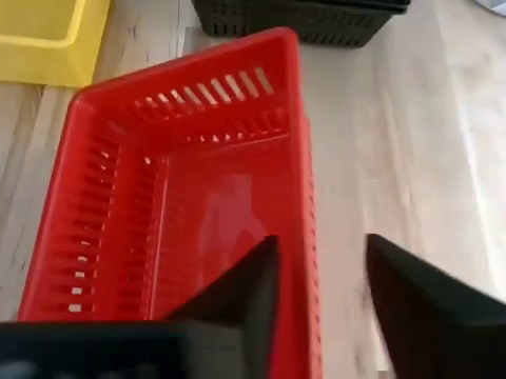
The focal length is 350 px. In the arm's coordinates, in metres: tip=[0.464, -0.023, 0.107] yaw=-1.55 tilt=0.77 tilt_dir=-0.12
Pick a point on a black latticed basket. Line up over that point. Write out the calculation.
Black latticed basket: at (334, 22)
Spot straight below the gripper: (285, 290)
Error right in the picture ≈ 0.029 m
Error up in the picture ≈ 0.184 m
Picture right, in the arm's axes = (cos(yaw), sin(yaw)) = (cos(-1.55), sin(-1.55)) = (0.021, -1.000)
Picture up, in the arm's axes = (-sin(yaw), cos(yaw)) = (1.000, 0.021)
Move = error right · picture right + error up · picture up = 0.029 · (0.021, -1.000) + 0.184 · (1.000, 0.021) = (0.185, -0.025) m
Target = tip + move = (0.464, -0.023) + (0.185, -0.025) = (0.649, -0.048) m
Length of the move = √(0.185² + (-0.025)²) = 0.187 m
Lined up to begin with (within 0.02 m)? 0.187 ≥ 0.02, so no
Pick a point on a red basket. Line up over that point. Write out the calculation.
Red basket: at (182, 180)
Spot straight below the gripper: (285, 290)
Error right in the picture ≈ -0.061 m
Error up in the picture ≈ 0.052 m
Picture right, in the arm's axes = (cos(yaw), sin(yaw)) = (cos(-1.55), sin(-1.55)) = (0.021, -1.000)
Picture up, in the arm's axes = (-sin(yaw), cos(yaw)) = (1.000, 0.021)
Move = error right · picture right + error up · picture up = -0.061 · (0.021, -1.000) + 0.052 · (1.000, 0.021) = (0.051, 0.062) m
Target = tip + move = (0.464, -0.023) + (0.051, 0.062) = (0.515, 0.039) m
Length of the move = √(0.051² + 0.062²) = 0.080 m
Lined up to begin with (within 0.02 m)? 0.080 ≥ 0.02, so no
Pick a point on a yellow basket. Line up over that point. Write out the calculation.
Yellow basket: at (27, 41)
Spot straight below the gripper: (285, 290)
Error right in the picture ≈ -0.148 m
Error up in the picture ≈ 0.118 m
Picture right, in the arm's axes = (cos(yaw), sin(yaw)) = (cos(-1.55), sin(-1.55)) = (0.021, -1.000)
Picture up, in the arm's axes = (-sin(yaw), cos(yaw)) = (1.000, 0.021)
Move = error right · picture right + error up · picture up = -0.148 · (0.021, -1.000) + 0.118 · (1.000, 0.021) = (0.115, 0.150) m
Target = tip + move = (0.464, -0.023) + (0.115, 0.150) = (0.579, 0.127) m
Length of the move = √(0.115² + 0.150²) = 0.189 m
Lined up to begin with (within 0.02 m)? 0.189 ≥ 0.02, so no
